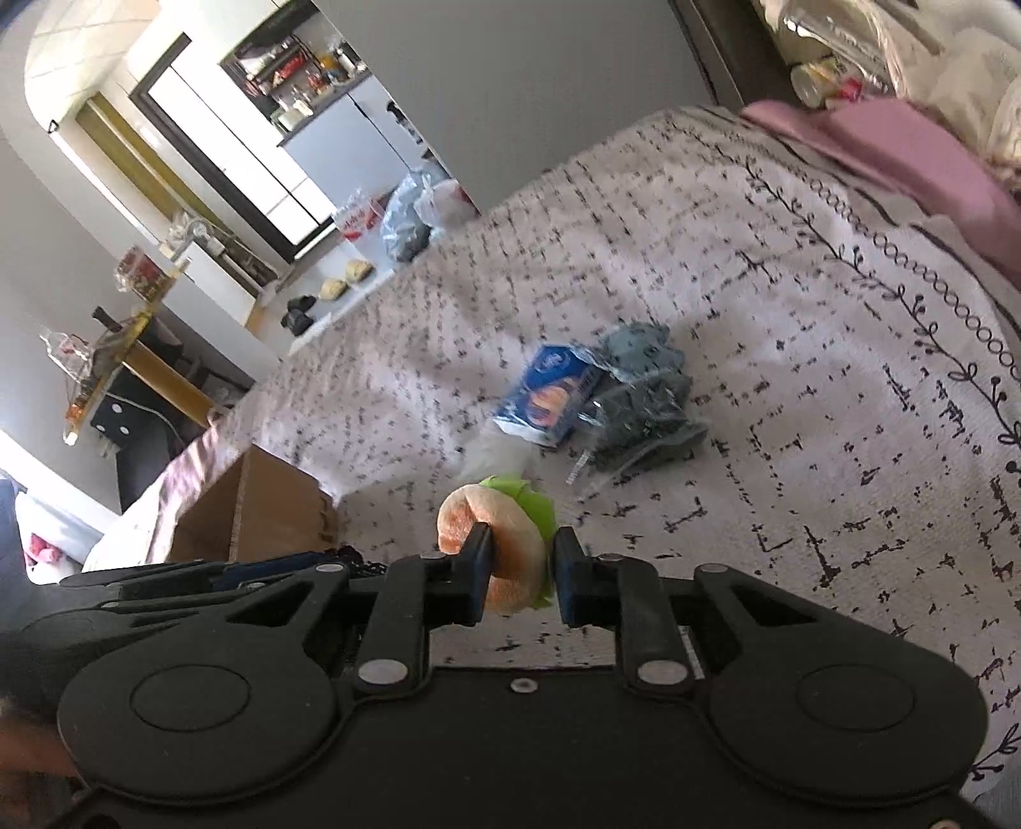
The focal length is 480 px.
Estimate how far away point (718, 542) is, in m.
0.216
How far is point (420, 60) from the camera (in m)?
1.076
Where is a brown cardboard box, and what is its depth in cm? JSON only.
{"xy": [263, 511], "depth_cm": 30.7}
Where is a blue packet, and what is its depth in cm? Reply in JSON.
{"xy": [554, 387], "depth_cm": 31.5}
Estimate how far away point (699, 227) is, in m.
0.352
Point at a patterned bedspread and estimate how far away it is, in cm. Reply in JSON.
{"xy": [849, 344], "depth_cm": 22.4}
